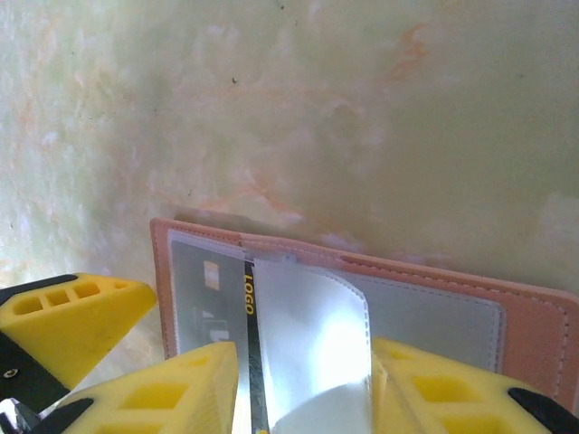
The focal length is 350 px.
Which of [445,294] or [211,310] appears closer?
[445,294]

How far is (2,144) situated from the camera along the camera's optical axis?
310mm

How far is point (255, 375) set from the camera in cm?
13.9

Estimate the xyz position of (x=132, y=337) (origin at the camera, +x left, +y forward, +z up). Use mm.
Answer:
(97, 212, -73)

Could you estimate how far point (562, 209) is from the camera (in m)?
0.077

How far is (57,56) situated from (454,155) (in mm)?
242

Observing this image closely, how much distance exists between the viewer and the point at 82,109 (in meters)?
0.207

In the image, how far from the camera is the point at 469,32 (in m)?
0.082

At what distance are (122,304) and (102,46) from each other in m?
0.133

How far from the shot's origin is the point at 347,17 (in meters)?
0.100

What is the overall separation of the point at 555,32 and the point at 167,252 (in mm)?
161

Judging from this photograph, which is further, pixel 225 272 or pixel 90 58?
pixel 90 58

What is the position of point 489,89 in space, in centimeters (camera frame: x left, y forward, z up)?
(-4.6, 8.1, 3.0)

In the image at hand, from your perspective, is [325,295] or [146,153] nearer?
[325,295]

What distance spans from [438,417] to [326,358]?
5.9 cm

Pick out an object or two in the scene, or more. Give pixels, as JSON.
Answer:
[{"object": "clear pocket leaf", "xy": [312, 325]}]

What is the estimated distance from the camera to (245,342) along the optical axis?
0.459 feet

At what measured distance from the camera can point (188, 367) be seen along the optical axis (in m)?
0.075
